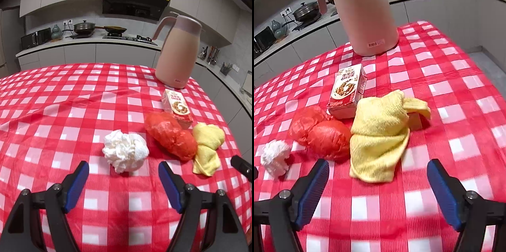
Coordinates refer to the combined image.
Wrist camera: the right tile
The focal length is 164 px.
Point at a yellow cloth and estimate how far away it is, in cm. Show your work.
Pixel: (378, 139)
Opposite edges: (362, 180), (402, 91)
Apparent span = √((402 - 362)² + (180 - 91)²) = 98 px
Real span ≈ 11.7 cm
Depth = focal length · real span / apparent span = 164 · 11.7 / 98 = 19.6 cm
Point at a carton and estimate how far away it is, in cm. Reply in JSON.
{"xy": [346, 91], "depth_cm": 26.7}
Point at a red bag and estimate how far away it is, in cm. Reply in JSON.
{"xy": [322, 133], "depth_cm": 20.5}
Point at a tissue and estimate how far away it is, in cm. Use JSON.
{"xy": [275, 157], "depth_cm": 20.1}
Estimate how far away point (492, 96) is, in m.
0.209
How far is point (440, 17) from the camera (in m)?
1.355
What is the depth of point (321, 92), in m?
0.349
